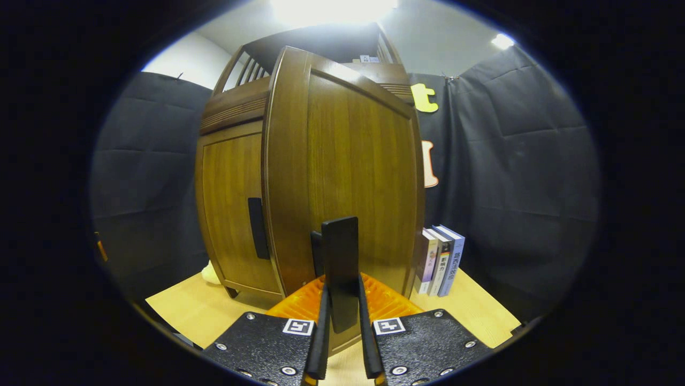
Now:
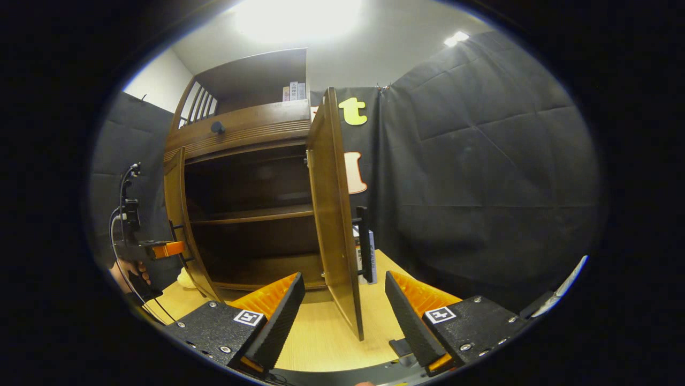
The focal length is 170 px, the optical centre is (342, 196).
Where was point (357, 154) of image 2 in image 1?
[430, 144]
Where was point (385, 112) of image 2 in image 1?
[457, 102]
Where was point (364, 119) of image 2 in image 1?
[434, 107]
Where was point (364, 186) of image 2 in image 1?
[435, 181]
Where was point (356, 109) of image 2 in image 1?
[426, 95]
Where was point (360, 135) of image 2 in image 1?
[431, 123]
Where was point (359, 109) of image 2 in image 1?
[429, 96]
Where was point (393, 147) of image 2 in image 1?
[469, 140]
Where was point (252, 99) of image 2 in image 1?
hidden
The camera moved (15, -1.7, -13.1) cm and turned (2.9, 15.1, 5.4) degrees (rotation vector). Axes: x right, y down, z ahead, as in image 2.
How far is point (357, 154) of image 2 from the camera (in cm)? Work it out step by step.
In image 1: (430, 144)
Lens distortion: too large to triangulate
Depth ≈ 122.8 cm
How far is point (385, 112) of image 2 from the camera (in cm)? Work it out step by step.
In image 1: (457, 102)
Lens distortion: too large to triangulate
Depth ≈ 114.9 cm
